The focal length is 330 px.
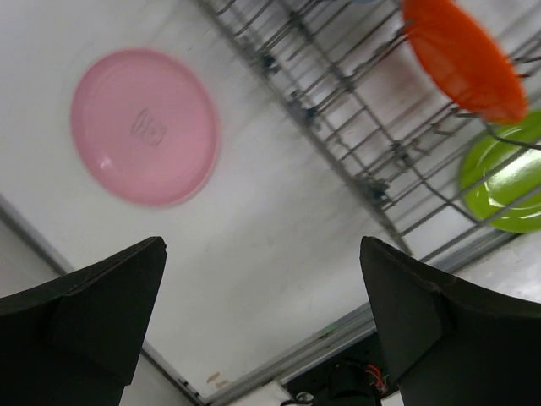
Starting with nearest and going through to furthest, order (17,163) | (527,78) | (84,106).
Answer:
(527,78) → (84,106) → (17,163)

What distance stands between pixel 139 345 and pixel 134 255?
0.115 ft

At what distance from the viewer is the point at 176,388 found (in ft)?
2.053

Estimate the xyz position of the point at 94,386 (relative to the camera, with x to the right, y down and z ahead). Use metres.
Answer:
(-0.051, 0.051, 0.094)

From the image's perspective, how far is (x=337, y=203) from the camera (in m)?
0.447

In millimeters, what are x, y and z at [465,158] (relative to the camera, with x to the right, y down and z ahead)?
(241, -62, 411)

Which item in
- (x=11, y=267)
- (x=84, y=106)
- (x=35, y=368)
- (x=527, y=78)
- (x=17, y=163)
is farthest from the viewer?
(x=11, y=267)

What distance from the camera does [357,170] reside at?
0.432 meters

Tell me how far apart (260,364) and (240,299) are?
12.3 cm

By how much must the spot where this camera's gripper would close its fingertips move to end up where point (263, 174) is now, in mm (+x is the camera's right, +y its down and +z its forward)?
(-7, -61, 296)

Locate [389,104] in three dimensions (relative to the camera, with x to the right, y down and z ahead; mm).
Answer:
(143, -127, 403)

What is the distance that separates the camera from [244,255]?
1.582 feet

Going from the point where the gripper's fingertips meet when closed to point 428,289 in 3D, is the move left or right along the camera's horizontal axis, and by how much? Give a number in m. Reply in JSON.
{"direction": "right", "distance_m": 0.046}

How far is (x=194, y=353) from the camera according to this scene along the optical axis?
0.545 metres

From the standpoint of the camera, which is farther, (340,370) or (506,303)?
(340,370)

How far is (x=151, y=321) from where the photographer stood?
535 millimetres

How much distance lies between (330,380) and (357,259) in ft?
0.616

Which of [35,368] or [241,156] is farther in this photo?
[241,156]

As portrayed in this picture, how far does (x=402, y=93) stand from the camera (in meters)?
0.398

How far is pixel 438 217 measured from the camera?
440mm

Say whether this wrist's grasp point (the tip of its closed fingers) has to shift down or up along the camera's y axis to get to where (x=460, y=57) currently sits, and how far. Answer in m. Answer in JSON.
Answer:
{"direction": "up", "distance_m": 0.134}

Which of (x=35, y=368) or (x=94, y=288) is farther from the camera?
(x=94, y=288)

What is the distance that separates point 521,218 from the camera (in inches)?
16.35

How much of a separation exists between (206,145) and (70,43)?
21.6 cm

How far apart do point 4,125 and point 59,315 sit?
0.526 meters

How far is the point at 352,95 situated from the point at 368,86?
22mm

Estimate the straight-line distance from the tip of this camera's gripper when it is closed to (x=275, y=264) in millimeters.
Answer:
339
